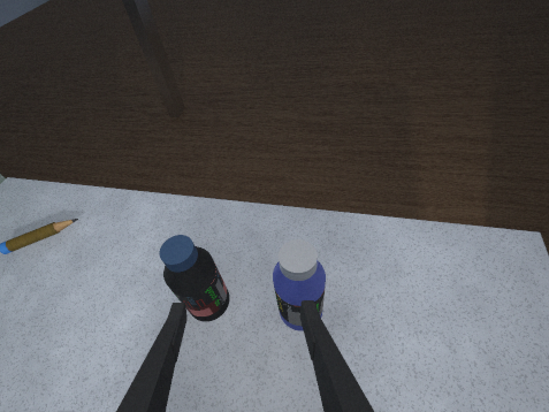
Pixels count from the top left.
1. Would the gripper have to move left or right to meet the bottle at (298, 281)?
right
2. Euclidean distance, fingertips → the marker? Report lengths in cm. A rough figure will do. Number only.
41
3. Identify whether the bottle at (193, 277) is left or right of the gripper in the image.
left
4. Along the approach direction, how far is the bottle at (298, 281) past the fingertips? Report lengths in cm. A rough figure will do. Number only.
7
5. How far is the surface at (172, 244) displaced sideways from the gripper fingers? Report lengths in cm. A rough figure will do. Number only. Use signs: + is right.
-6
6. The bottle at (193, 277) — how far ahead of the fingertips along the approach axis? Report lengths in cm. A rough figure will do. Number only.
10
7. Measured only along the gripper's pointing direction, how far away from the fingertips is the surface at (47, 281)? Report lengths in cm. A rough figure will do. Number only.
21
